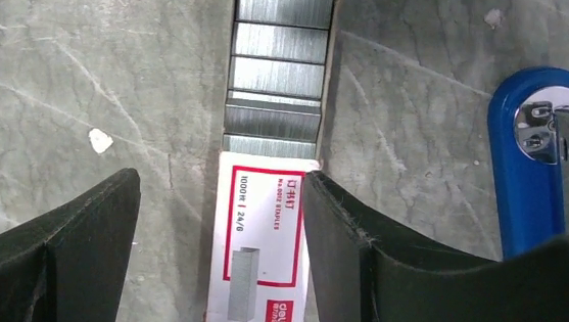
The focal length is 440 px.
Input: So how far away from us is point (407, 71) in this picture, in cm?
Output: Its depth is about 17.4 cm.
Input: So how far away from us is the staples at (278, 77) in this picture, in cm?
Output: Its depth is about 16.5 cm.
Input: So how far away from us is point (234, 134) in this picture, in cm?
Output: Its depth is about 16.7 cm.
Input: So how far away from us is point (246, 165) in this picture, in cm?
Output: Its depth is about 15.9 cm.
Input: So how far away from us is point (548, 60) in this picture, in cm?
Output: Its depth is about 17.6 cm.
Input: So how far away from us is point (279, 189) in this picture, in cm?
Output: Its depth is about 16.0 cm.
